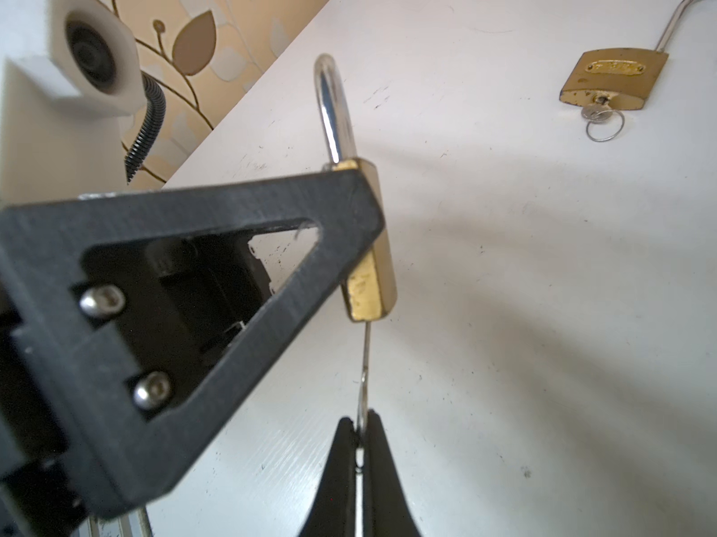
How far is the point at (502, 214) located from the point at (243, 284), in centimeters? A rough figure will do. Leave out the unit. 20
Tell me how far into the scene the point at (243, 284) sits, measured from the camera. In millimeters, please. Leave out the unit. 132
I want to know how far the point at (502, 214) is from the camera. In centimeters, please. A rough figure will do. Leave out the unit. 24
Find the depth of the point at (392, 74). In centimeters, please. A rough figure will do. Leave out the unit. 38
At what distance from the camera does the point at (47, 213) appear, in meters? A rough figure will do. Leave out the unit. 0.06
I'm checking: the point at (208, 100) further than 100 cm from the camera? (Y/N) N.
